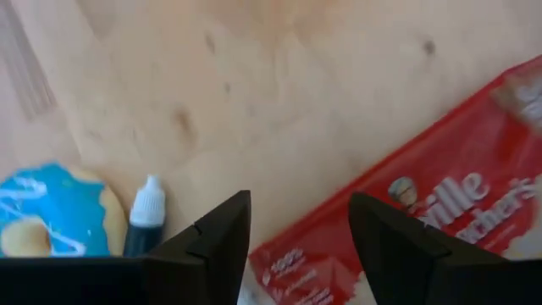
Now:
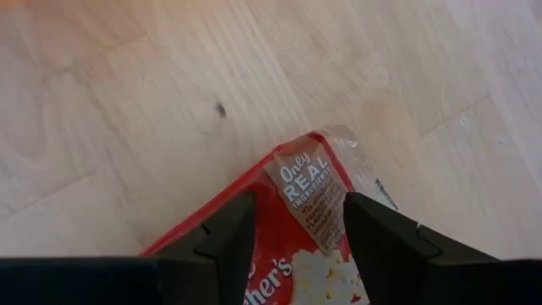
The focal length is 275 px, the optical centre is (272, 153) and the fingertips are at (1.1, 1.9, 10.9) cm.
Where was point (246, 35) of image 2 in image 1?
out of view
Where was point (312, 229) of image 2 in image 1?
out of view
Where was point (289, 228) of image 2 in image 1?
[531, 148]
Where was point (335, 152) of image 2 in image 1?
out of view
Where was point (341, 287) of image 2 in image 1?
out of view
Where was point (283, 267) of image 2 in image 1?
[526, 188]
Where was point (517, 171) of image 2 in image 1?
out of view
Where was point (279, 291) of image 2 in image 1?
[519, 214]
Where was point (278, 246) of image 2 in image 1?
[520, 165]
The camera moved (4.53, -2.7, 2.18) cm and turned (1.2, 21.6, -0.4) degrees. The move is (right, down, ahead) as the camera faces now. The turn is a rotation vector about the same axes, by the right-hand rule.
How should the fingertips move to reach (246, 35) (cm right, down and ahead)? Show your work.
In image 1: out of view, so can't triangulate
Estimated depth ≈ 12.7 cm
Right of the camera = (x - centre x) · depth / focal length = (246 - 272) · 12.7 / 275 = -1.2 cm
Down from the camera = (y - centre y) · depth / focal length = (35 - 153) · 12.7 / 275 = -5.4 cm
Offset = (right, down, depth) - fingertips = (-1.2, -5.4, 12.7) - (1.1, 1.9, 10.9) = (-2.3, -7.3, 1.8) cm
Between the fingers? no
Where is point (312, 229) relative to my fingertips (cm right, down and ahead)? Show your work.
In image 1: out of view, so can't triangulate
Estimated depth ≈ 10.5 cm
Right of the camera = (x - centre x) · depth / focal length = (312 - 272) · 10.5 / 275 = 1.5 cm
Down from the camera = (y - centre y) · depth / focal length = (229 - 153) · 10.5 / 275 = 2.9 cm
Offset = (right, down, depth) - fingertips = (1.5, 2.9, 10.5) - (1.1, 1.9, 10.9) = (0.4, 1.0, -0.4) cm
Between the fingers? yes
